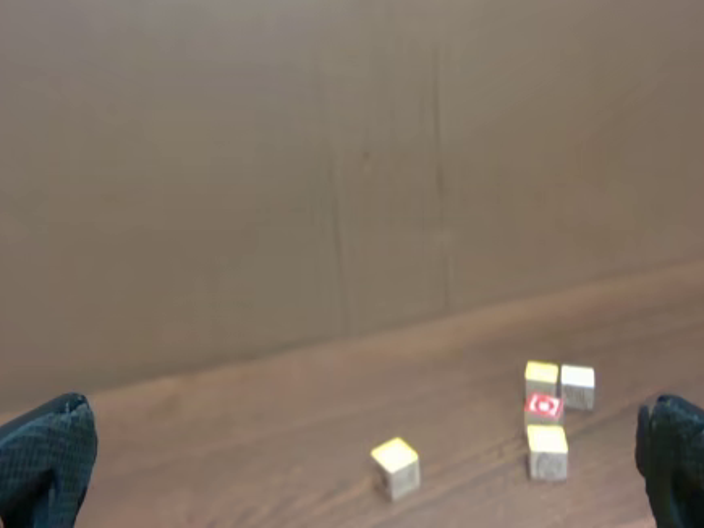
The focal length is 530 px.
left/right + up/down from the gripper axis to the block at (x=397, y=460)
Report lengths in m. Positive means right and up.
0.030, -0.287
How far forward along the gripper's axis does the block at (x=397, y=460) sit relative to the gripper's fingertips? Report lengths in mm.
240
